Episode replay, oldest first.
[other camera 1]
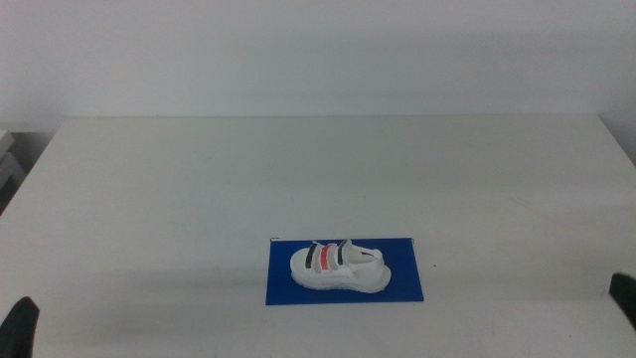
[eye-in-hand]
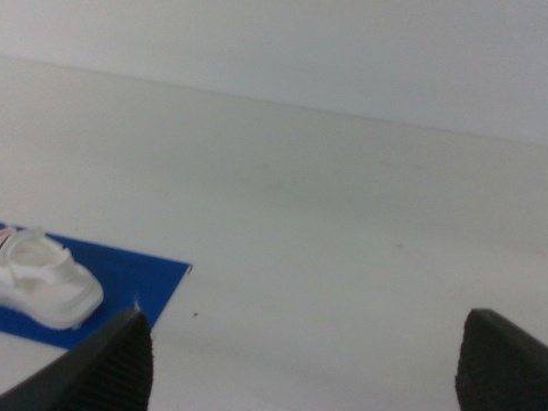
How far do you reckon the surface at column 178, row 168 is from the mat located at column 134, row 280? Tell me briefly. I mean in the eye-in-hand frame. 6.1 in
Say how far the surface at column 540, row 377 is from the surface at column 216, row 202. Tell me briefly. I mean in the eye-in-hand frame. ~16.4 in
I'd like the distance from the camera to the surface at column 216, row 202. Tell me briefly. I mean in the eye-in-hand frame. Approximately 19.2 in.
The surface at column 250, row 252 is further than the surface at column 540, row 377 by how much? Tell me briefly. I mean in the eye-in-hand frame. 13.8 in more distance.
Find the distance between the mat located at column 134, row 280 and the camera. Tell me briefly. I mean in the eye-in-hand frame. 16.2 in.
